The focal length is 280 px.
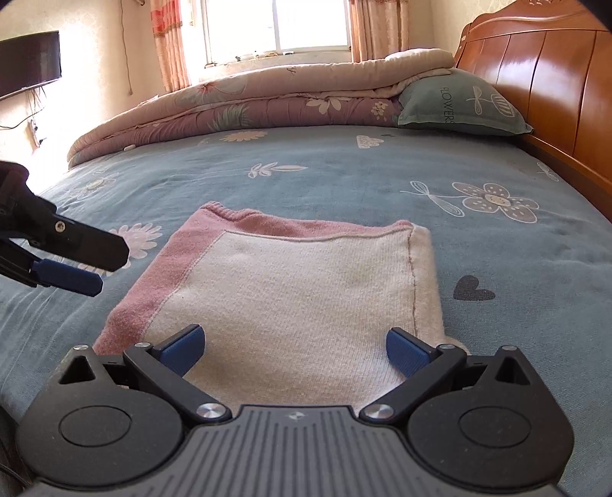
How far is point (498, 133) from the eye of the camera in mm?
647

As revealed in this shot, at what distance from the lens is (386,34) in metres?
1.67

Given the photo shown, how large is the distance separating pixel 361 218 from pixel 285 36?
8.443ft

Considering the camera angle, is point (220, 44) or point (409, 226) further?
point (220, 44)

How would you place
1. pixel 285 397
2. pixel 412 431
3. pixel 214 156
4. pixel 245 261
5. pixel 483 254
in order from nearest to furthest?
1. pixel 412 431
2. pixel 285 397
3. pixel 245 261
4. pixel 483 254
5. pixel 214 156

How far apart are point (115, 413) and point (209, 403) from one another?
2.4 cm

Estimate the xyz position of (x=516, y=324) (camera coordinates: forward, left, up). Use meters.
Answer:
(0.182, -0.183, -0.051)

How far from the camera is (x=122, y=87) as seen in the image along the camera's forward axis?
6.275ft

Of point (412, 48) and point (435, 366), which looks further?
point (412, 48)

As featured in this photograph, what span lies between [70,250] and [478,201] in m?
0.47

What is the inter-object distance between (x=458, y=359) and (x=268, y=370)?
10.0 centimetres

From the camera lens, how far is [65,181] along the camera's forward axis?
0.81 m

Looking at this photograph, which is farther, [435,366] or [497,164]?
[497,164]

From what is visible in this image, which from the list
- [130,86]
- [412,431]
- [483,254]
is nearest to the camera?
[412,431]

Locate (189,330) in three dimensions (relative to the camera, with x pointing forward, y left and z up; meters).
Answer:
(0.118, 0.048, -0.030)

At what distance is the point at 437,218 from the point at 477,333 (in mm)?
187

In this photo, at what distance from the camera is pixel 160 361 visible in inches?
3.52

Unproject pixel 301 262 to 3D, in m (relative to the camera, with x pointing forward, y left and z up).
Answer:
(0.218, -0.003, 0.001)

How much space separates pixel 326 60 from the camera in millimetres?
1992

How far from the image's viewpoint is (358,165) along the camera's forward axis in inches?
19.85

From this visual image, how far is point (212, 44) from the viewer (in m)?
2.07

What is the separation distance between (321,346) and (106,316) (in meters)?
0.22

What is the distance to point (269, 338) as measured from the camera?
0.525 feet
